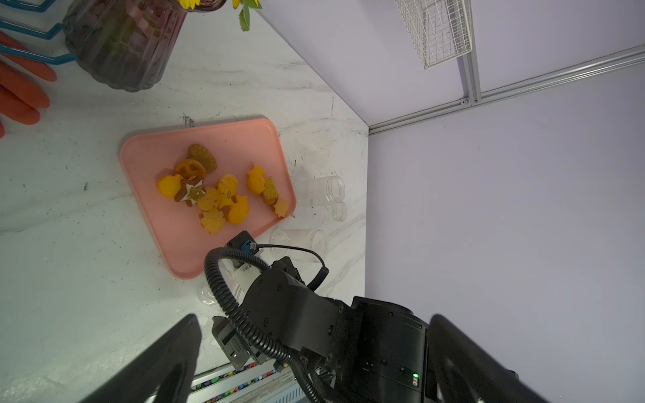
### Are my finger tips less than 19 cm off from the cookies seen at column 209, row 200? True or false?
false

